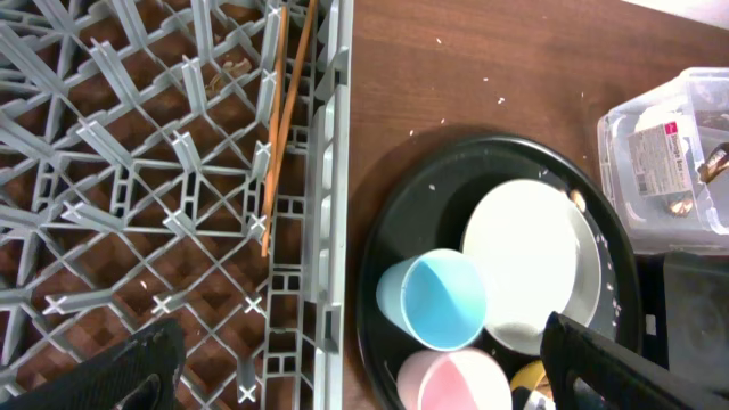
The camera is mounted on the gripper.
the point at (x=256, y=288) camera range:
31.5 centimeters
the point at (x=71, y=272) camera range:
27.7 centimeters
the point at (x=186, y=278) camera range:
30.6 centimeters
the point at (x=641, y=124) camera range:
44.9 centimeters
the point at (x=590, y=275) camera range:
43.0 centimeters
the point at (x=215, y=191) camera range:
31.4 centimeters
